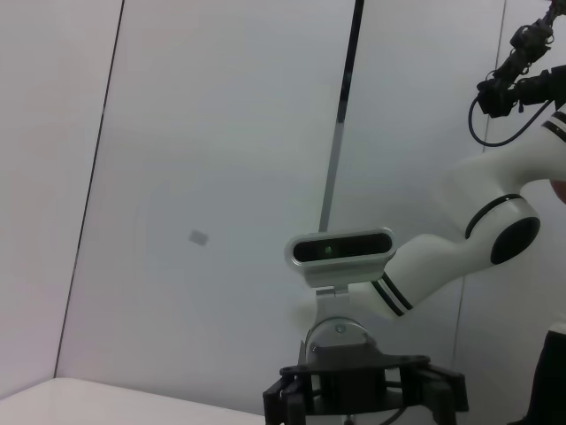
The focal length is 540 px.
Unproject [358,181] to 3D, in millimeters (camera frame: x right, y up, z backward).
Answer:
(194, 78, -1283)

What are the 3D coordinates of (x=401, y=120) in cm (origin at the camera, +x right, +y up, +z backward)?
(30.1, 22.7, -130.4)

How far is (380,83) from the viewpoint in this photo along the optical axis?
1.303 meters

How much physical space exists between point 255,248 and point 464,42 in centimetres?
82.1

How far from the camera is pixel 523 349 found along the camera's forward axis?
1244 millimetres

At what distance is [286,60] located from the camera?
0.874 metres

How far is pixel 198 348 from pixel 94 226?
0.252m

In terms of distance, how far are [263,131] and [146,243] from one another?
258mm

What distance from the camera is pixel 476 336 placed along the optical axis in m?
1.248

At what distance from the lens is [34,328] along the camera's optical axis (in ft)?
2.523

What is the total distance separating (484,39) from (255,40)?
720 millimetres

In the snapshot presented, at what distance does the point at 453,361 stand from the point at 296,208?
24.68 inches

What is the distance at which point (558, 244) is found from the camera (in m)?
1.238

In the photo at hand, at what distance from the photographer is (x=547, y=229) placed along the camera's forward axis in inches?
48.67

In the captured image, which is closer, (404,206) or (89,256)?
(89,256)

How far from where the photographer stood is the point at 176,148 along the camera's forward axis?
0.861m

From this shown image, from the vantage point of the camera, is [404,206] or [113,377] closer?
[113,377]

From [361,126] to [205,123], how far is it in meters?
0.538

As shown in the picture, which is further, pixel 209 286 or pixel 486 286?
pixel 486 286

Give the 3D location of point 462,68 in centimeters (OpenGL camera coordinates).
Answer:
(45.0, 35.6, -132.1)

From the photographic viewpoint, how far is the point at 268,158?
0.868m
